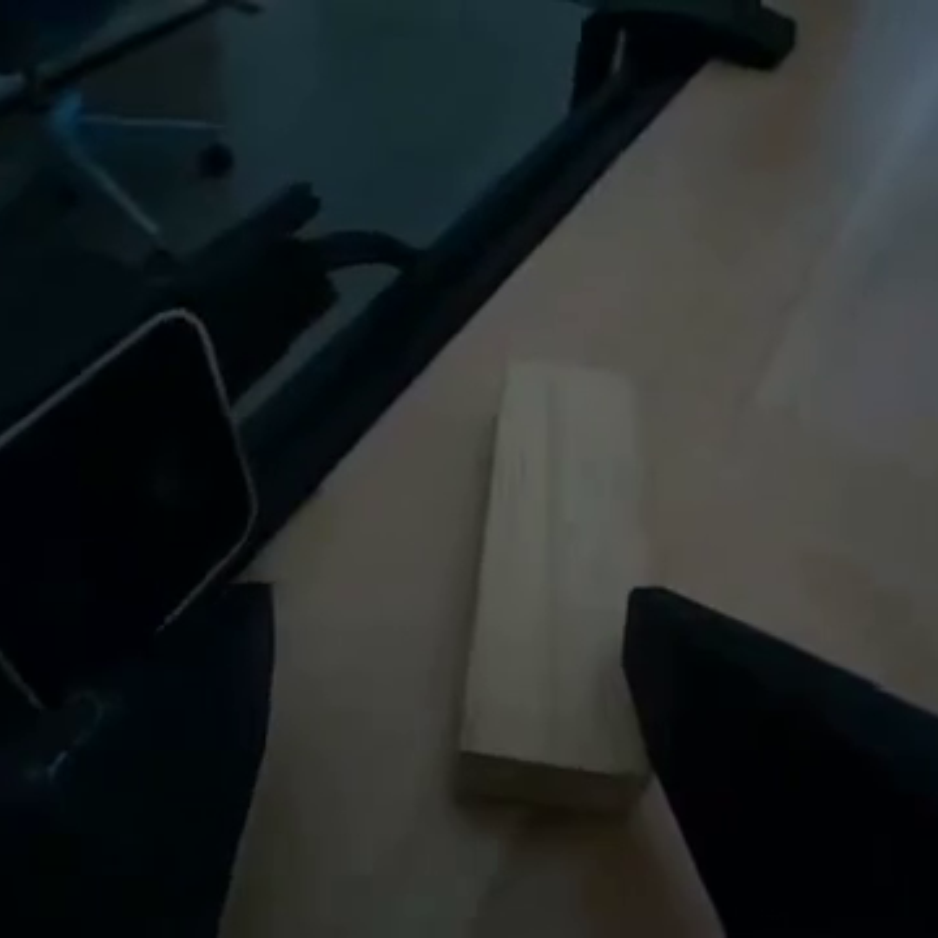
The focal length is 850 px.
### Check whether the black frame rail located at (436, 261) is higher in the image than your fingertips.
Yep.

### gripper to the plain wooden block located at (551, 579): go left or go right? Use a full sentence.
Relative to the end effector, the plain wooden block located at (551, 579) falls on the right.

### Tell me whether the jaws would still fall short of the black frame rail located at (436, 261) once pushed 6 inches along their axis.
nope

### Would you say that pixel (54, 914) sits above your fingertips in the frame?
Nope.

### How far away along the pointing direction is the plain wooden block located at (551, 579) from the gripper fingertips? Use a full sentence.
For the fingertips to be even with the plain wooden block located at (551, 579), the arm must advance 0.012 metres.

